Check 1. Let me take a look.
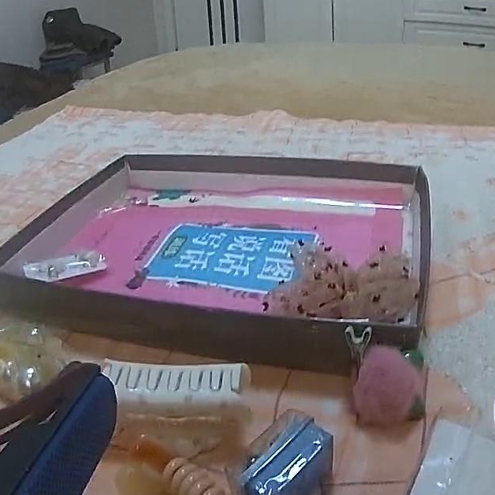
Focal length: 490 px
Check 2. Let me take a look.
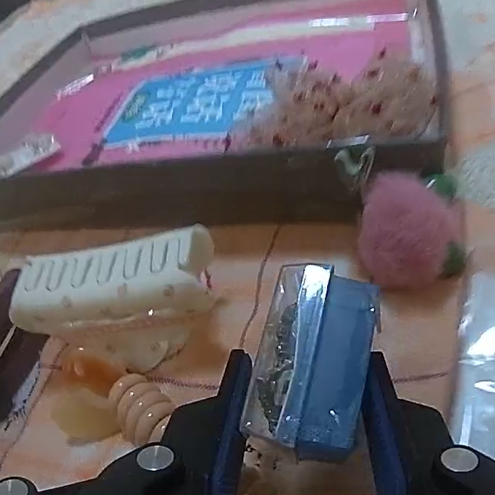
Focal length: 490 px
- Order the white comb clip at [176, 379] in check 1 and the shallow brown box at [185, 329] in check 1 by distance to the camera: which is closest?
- That would be the white comb clip.
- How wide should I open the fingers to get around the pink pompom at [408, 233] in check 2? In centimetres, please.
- I'd put it at 3.1 cm.
